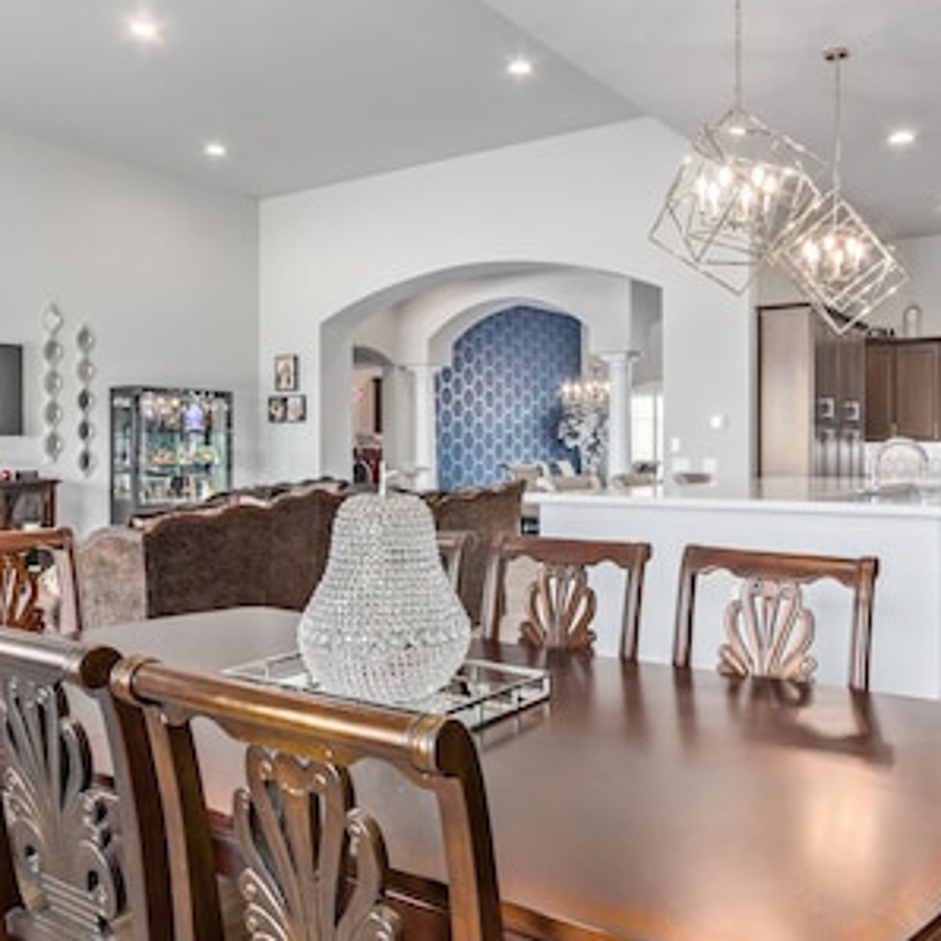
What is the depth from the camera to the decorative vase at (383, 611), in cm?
149.2
